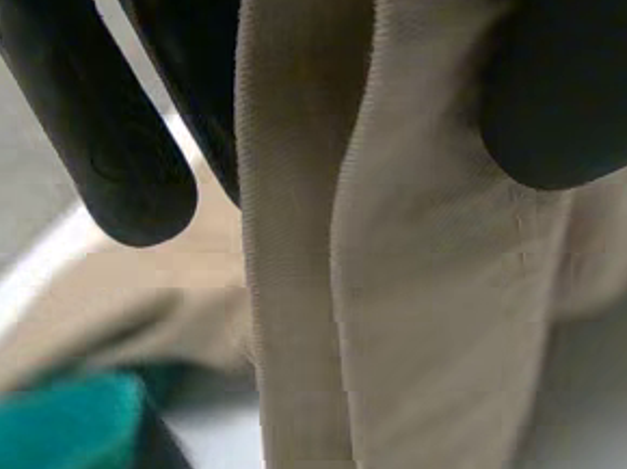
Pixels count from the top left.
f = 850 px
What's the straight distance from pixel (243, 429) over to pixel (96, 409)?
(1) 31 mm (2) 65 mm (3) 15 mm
(2) 65 mm
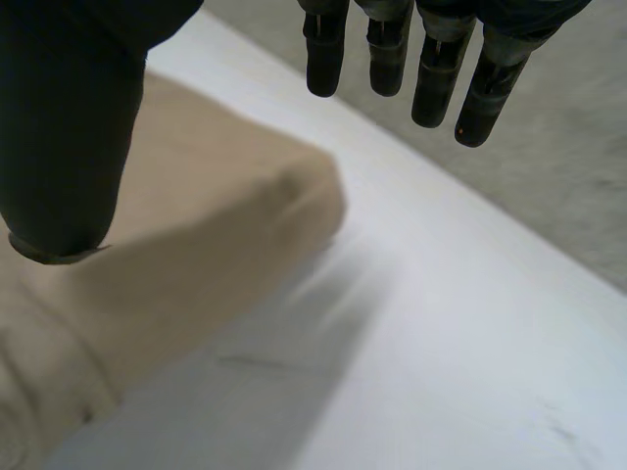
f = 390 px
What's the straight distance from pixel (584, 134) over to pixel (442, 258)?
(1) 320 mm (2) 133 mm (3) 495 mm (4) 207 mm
(1) 320 mm
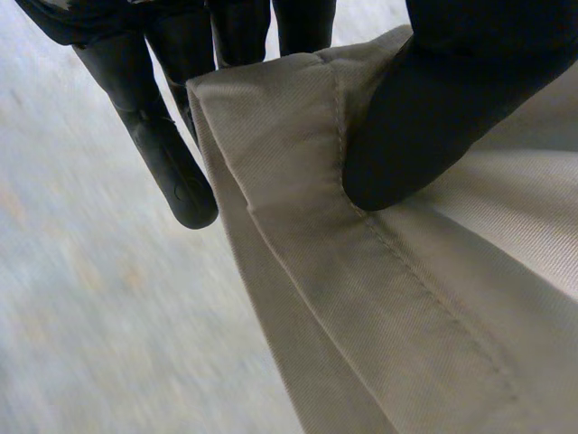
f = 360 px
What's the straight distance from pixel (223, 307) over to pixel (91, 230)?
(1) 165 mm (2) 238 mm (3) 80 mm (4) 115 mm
(2) 238 mm
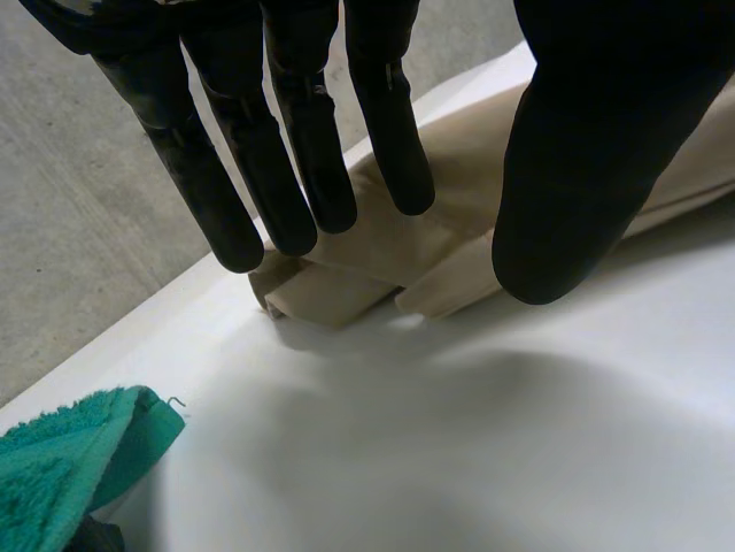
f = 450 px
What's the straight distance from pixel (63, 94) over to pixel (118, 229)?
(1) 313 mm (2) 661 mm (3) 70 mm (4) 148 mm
(4) 148 mm
